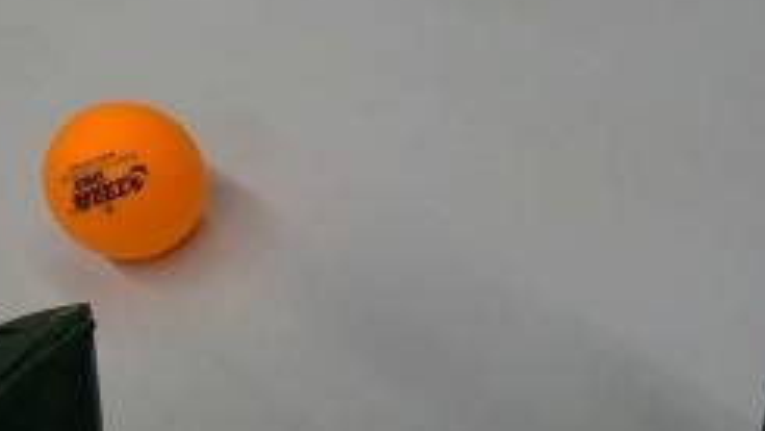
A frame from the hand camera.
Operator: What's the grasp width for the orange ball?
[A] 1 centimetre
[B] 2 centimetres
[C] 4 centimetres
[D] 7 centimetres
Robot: C
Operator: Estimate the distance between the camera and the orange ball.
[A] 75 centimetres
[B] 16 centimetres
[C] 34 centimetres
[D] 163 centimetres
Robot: B
